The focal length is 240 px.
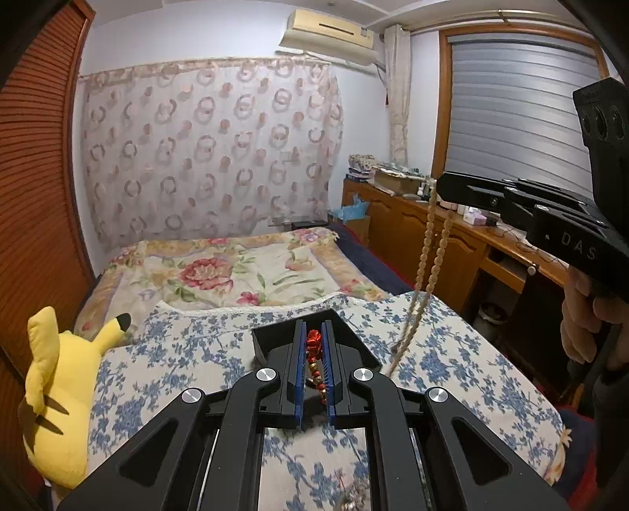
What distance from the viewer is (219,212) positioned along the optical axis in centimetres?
190.6

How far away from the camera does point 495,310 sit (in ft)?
4.320

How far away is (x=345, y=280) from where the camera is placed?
3.490 ft

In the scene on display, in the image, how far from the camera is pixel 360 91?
1858mm

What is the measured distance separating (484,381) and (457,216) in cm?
139.3

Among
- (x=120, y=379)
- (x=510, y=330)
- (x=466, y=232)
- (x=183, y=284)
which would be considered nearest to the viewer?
(x=120, y=379)

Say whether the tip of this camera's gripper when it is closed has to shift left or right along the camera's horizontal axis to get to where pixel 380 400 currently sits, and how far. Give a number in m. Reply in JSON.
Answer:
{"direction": "right", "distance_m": 0.021}

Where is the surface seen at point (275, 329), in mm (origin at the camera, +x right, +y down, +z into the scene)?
(-54, 87, 329)

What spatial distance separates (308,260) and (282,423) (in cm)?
114.2

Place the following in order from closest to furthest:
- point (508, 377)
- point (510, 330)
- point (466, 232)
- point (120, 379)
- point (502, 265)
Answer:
point (120, 379) < point (508, 377) < point (510, 330) < point (502, 265) < point (466, 232)

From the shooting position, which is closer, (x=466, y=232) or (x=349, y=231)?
(x=466, y=232)

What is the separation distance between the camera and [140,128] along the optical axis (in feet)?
4.163

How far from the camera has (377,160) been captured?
7.518ft

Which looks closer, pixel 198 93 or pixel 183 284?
pixel 183 284

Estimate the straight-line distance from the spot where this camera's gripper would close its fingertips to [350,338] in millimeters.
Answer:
215

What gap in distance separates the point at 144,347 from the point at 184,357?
8.3 centimetres

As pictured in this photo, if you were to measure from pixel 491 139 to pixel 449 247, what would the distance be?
957 millimetres

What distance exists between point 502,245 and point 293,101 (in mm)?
1880

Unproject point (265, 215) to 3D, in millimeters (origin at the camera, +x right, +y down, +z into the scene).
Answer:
(-432, -461, 2108)

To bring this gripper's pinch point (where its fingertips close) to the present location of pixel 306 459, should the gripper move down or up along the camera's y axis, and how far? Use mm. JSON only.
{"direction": "down", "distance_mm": 180}

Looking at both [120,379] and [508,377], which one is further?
[508,377]

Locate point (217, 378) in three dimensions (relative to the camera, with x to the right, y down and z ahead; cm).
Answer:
(-13.6, 15.5, 29.4)

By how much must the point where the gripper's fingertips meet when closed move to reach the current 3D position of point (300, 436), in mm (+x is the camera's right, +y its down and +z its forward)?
(-15, 164, 104)

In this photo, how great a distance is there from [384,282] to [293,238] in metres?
0.602

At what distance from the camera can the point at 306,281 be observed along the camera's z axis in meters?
1.045

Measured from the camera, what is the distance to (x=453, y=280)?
134.3 cm

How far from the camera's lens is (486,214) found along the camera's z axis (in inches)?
51.34
